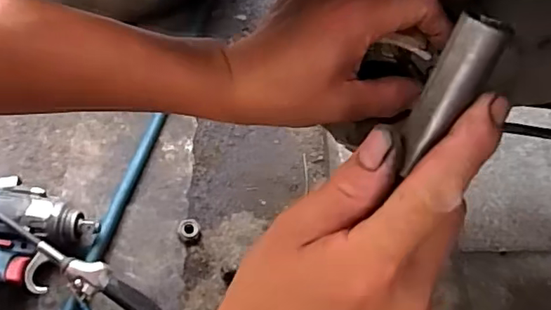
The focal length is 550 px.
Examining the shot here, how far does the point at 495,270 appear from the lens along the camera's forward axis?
0.57m

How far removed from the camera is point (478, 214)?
59.8cm

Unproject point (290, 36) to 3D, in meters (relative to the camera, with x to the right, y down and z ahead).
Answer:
(0.008, -0.068, 0.316)

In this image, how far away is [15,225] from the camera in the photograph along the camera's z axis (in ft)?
1.84

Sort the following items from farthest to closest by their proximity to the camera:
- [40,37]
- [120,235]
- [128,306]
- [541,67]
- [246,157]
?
[246,157] > [120,235] > [128,306] > [541,67] > [40,37]

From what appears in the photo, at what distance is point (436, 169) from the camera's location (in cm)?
21.2

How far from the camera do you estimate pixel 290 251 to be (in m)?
0.24

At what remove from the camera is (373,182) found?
233 mm

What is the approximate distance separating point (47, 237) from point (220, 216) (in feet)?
0.62

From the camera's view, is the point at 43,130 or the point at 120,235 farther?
the point at 43,130

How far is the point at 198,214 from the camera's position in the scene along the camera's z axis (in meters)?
0.64

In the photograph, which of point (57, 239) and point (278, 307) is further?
point (57, 239)

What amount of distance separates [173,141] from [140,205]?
0.309ft

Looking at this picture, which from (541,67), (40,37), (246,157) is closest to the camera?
(40,37)

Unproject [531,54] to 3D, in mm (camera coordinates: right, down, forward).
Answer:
(172, -68, 381)

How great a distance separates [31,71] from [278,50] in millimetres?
138

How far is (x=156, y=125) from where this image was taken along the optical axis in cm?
66.6

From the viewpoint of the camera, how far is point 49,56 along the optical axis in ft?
0.97

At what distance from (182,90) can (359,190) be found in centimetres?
13.1

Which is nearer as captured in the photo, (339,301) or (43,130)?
(339,301)

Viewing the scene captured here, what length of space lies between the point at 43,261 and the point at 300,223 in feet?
1.30

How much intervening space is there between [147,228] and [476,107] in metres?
0.48

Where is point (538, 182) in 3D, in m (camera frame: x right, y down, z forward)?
(0.284, 0.030, 0.618)
